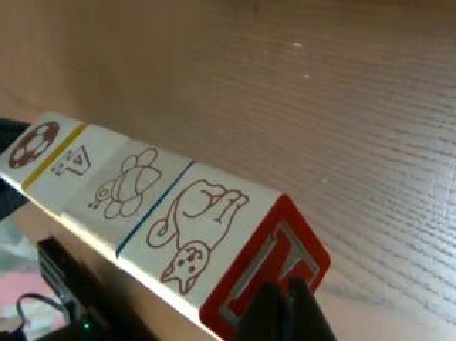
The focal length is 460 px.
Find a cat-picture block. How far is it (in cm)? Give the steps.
Position in the image: (198, 229)
Edge pixels: (123, 269), (200, 163)
Size in the image = √((200 − 123)² + (269 − 163)²) = 131 px
Real size ≈ 3.1 cm
Distance = focal length × real size / size in the image = 460 × 3.1 / 131 = 10.9 cm
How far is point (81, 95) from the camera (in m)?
0.466
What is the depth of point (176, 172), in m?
0.120
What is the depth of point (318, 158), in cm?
25.3
